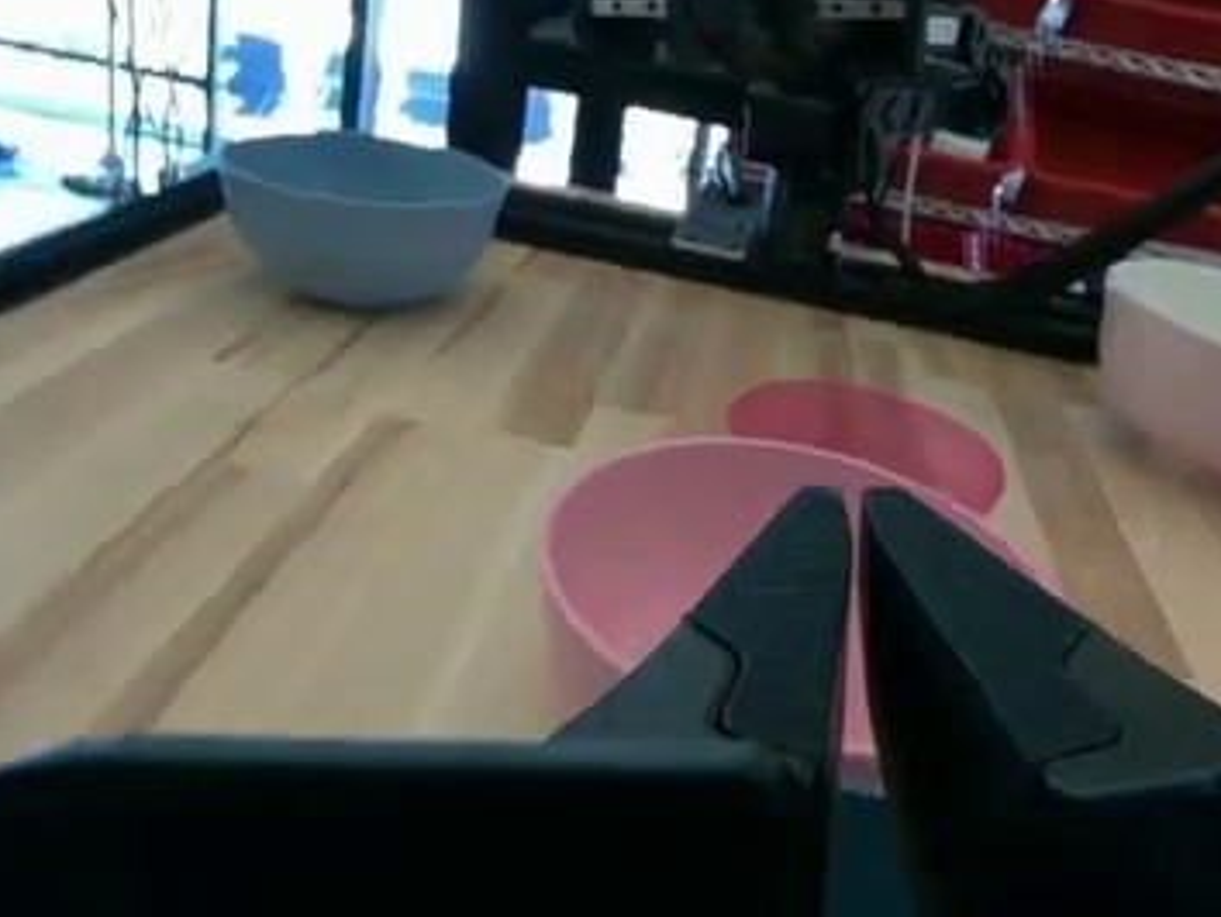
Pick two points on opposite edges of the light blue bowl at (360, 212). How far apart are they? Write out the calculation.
True size ≈ 13.0 cm
Edges: (226, 198), (484, 244)
Apparent size = √((484 - 226)² + (244 - 198)²) = 262 px
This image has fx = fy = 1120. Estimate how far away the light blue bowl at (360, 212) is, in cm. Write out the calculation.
Depth = focal length × true size / apparent size = 1120 × 13.0 / 262 = 55.6 cm
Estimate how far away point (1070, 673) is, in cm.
6.7
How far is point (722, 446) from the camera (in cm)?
35.9
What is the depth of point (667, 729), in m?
0.061
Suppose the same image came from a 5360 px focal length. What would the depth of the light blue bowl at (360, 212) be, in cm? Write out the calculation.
Depth = focal length × true size / apparent size = 5360 × 13.0 / 262 = 266.0 cm
